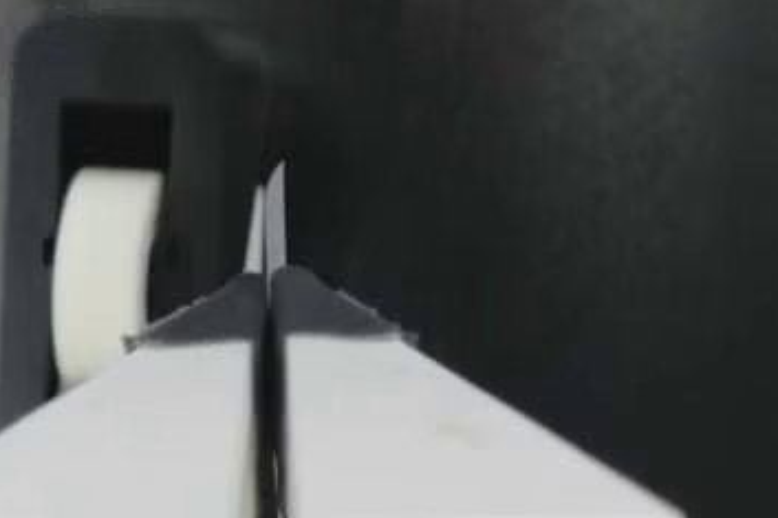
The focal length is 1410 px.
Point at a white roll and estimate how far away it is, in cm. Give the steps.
Location: (106, 236)
Opposite edges: (54, 272), (146, 283)
Span in pixels = sqrt((146 - 54)^2 + (283 - 272)^2) = 93 px
True span: about 2.1 cm
Depth = focal length * true span / span in pixels = 1410 * 2.1 / 93 = 31.8 cm
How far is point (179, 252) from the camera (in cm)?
33.7
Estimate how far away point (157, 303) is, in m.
0.337
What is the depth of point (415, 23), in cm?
38.4
